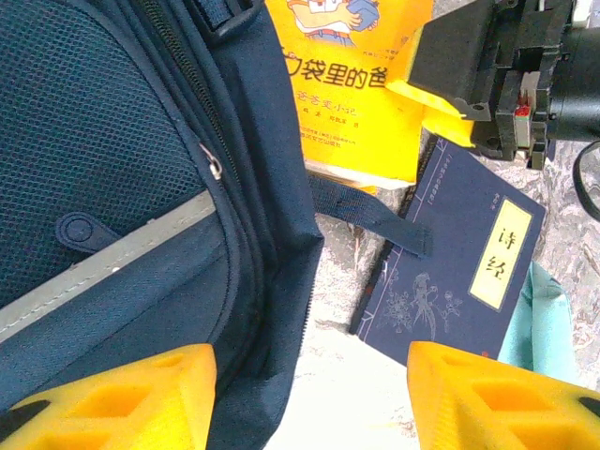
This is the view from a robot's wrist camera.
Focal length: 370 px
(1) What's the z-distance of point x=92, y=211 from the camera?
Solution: 12.9 centimetres
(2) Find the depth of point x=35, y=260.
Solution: 12.1 centimetres
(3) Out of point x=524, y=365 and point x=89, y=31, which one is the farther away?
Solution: point x=524, y=365
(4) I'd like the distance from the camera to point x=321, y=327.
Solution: 24.8 centimetres
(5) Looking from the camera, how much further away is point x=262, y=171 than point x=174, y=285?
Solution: 2.6 centimetres
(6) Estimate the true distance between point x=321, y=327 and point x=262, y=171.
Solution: 12.7 centimetres
